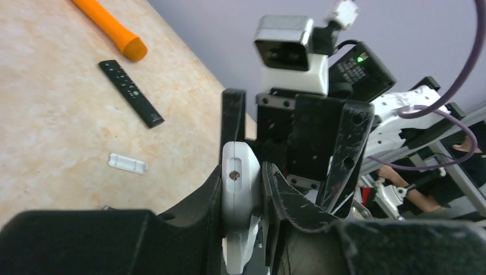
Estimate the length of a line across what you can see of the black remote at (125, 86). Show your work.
Real span ≈ 15.3 cm
Opposite edges: (105, 60), (157, 125)
Span in pixels = √((157 - 105)² + (125 - 60)²) = 83 px
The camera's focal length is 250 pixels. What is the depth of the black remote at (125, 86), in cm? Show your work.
Depth = focal length × real span / span in pixels = 250 × 15.3 / 83 = 46.1 cm
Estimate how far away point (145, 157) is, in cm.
42.8
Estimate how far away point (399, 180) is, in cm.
139.5
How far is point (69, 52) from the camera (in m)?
0.42
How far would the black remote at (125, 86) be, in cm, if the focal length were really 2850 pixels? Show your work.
Depth = focal length × real span / span in pixels = 2850 × 15.3 / 83 = 525.4 cm
